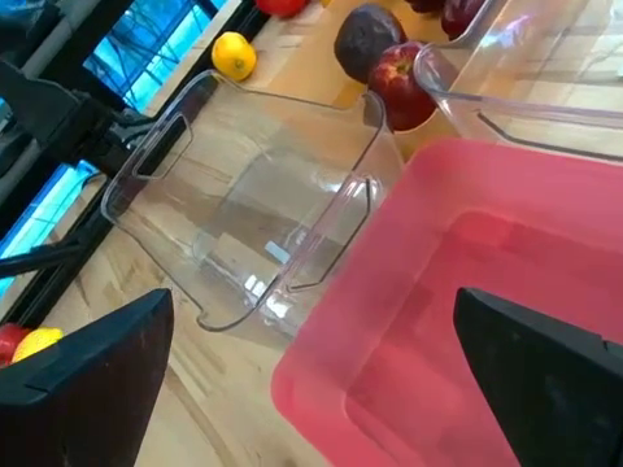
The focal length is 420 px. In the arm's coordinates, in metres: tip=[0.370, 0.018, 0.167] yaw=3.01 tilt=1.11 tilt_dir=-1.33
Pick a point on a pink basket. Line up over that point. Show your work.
Pink basket: at (431, 344)
Where the gripper would land: (498, 429)
Gap right in the image ≈ -0.026 m
Gap up in the image ≈ 0.053 m
Image right, in the arm's axes = (cos(yaw), sin(yaw)) = (cos(3.01), sin(3.01)) = (-0.991, 0.131)
Image up, in the arm's axes = (-sin(yaw), cos(yaw)) = (-0.131, -0.991)
Move = gap right · image right + gap up · image up = -0.026 · (-0.991, 0.131) + 0.053 · (-0.131, -0.991) = (0.019, -0.056) m
Target = tip + move = (0.370, 0.018) + (0.019, -0.056) = (0.389, -0.038) m
Distance to move = √(0.019² + (-0.056)²) = 0.059 m
Lined up already (within 0.02 m)? 0.059 ≥ 0.02, so no
